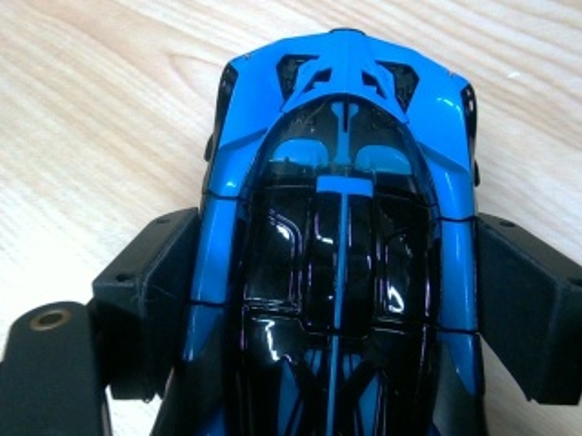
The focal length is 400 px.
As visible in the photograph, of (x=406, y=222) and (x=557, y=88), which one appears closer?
(x=406, y=222)

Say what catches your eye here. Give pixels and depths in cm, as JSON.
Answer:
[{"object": "blue car", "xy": [341, 226], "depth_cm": 7.3}]

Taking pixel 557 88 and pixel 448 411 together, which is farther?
pixel 557 88

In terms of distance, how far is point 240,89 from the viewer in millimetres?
87

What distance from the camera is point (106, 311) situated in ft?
0.204

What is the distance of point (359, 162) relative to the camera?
0.258ft

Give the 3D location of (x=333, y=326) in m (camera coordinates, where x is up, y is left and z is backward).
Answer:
(-0.019, -0.007, -0.068)

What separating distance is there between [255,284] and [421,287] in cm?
3.0

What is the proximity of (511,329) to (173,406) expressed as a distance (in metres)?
0.062

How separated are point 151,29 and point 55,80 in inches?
1.73

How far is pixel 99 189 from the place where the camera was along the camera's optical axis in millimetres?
139

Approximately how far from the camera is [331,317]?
6.9 cm

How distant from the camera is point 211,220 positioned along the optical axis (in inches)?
3.07

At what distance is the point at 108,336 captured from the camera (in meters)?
0.063

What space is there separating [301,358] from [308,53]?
67mm

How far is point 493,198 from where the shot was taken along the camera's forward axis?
0.126 meters

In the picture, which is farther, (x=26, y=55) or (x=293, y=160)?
(x=26, y=55)

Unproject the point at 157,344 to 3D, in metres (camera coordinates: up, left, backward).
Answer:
(-0.021, 0.022, -0.066)
